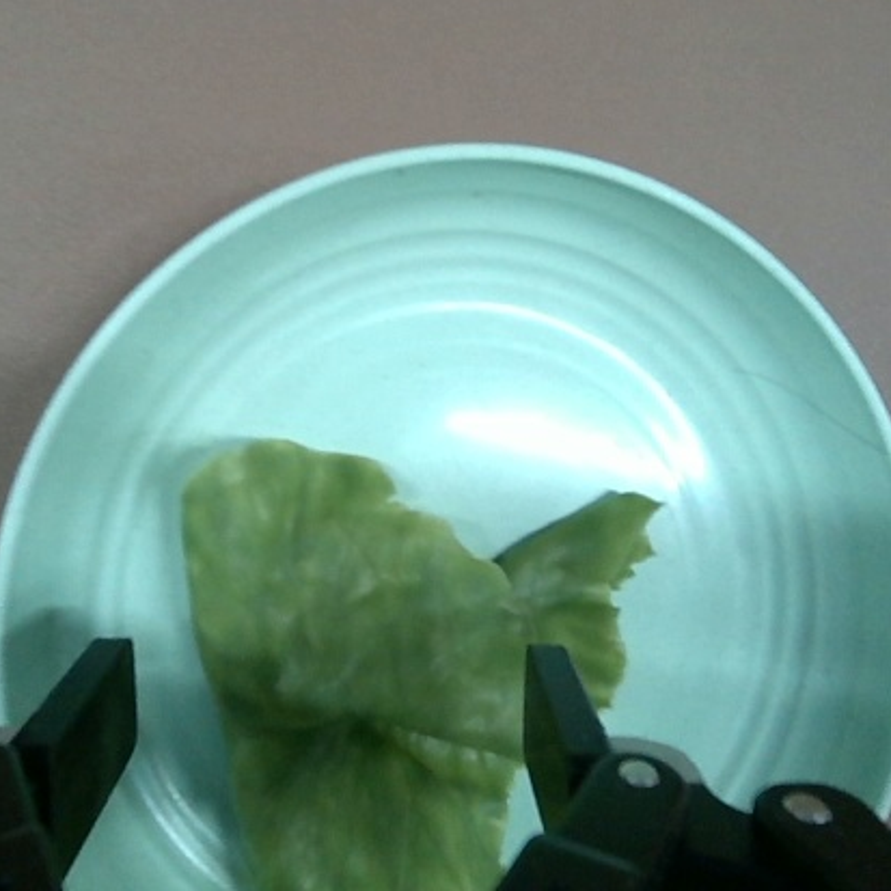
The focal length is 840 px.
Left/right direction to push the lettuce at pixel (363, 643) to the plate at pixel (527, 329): right.
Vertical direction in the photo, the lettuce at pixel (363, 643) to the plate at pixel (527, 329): up.
